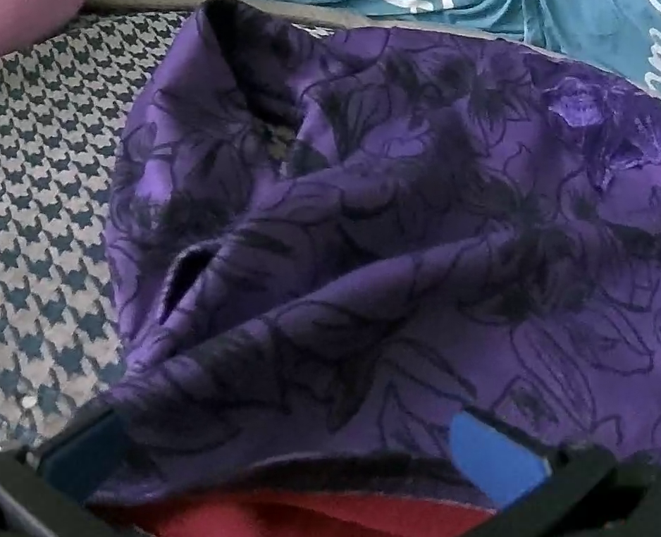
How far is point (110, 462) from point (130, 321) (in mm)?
119

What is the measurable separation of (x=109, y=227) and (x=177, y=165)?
5.1cm

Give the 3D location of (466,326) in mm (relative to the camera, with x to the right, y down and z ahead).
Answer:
(63, 26, 236)

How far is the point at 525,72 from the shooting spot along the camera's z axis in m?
0.360

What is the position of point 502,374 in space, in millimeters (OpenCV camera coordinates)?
(79, 47, 226)

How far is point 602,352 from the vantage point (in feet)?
0.794

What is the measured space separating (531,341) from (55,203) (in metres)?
0.282

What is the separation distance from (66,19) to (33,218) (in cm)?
25.9

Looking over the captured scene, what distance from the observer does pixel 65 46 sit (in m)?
0.400

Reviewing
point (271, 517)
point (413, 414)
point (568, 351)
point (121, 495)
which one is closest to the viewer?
point (121, 495)

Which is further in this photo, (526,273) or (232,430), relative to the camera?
(526,273)

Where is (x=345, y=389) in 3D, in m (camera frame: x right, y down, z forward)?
(0.006, 0.048, 0.203)

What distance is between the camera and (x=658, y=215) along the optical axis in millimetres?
324

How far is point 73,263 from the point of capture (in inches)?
10.10

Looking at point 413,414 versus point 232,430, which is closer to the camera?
point 232,430

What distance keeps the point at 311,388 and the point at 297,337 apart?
0.021 meters

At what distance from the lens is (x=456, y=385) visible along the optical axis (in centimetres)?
21.9

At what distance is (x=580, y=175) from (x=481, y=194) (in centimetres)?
9.5

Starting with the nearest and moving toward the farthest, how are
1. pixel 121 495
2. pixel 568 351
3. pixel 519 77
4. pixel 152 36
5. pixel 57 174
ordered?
pixel 121 495
pixel 568 351
pixel 57 174
pixel 519 77
pixel 152 36

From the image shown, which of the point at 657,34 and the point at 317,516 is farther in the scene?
the point at 657,34

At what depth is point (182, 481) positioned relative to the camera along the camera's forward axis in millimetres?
154

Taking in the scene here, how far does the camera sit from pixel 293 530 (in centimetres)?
16.4

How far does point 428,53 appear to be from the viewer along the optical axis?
0.358m
